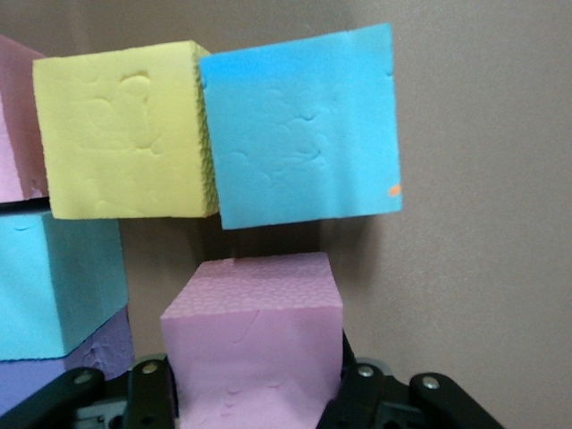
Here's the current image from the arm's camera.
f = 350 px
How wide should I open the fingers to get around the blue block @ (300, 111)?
Around 5.9 cm
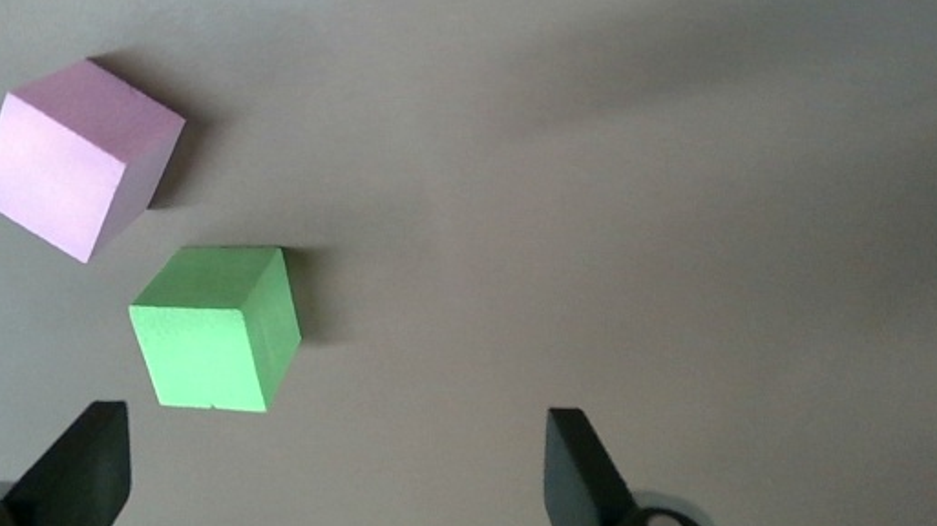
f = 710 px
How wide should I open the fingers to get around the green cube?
Around 8.5 cm
